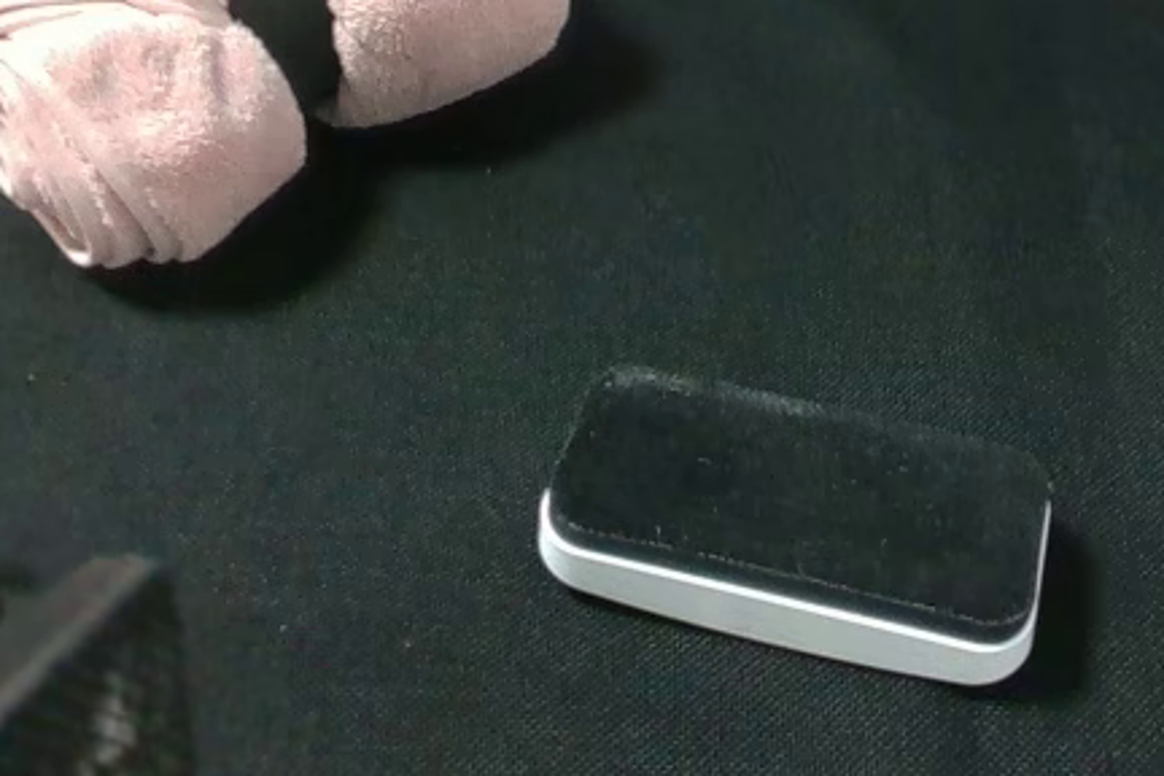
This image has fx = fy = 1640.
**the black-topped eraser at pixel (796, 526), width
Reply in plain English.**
Around 2.4 inches, I'd say.

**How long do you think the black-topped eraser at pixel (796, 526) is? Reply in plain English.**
It's about 4.9 inches long.

